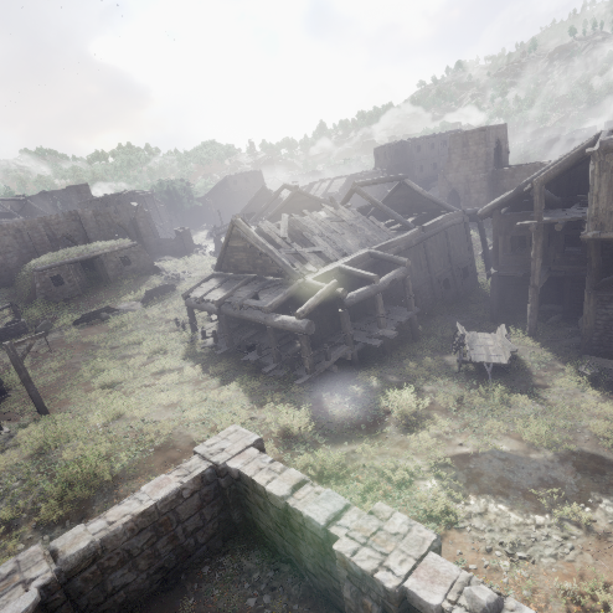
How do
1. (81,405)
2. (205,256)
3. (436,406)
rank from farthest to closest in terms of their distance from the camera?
(205,256), (81,405), (436,406)

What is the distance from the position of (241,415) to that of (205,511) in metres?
5.05

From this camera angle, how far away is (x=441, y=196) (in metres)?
47.9

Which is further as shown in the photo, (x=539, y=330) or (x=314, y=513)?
(x=539, y=330)

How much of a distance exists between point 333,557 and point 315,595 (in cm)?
167

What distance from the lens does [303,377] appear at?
16.6 m

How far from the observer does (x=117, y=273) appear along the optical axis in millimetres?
35285

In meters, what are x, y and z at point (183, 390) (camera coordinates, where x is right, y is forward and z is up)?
(-5.58, 18.20, -3.86)

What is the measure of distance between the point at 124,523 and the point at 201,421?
21.2 feet

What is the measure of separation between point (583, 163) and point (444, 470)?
61.9 ft

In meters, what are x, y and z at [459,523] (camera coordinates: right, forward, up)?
(3.80, 9.31, -5.36)

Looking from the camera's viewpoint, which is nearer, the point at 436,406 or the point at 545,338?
the point at 436,406

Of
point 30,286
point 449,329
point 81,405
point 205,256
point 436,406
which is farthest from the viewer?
point 205,256

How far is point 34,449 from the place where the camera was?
13.5m

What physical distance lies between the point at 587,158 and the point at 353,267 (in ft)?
39.9

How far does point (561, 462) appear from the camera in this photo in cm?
1092

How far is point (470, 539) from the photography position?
8912mm

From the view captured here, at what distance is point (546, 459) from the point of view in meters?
11.1

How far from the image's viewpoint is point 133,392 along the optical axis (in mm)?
18635

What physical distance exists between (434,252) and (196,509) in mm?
20595

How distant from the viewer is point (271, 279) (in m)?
20.8

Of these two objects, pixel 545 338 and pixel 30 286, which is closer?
pixel 545 338

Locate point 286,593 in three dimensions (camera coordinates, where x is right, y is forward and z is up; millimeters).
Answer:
(-434, 8223, -6208)
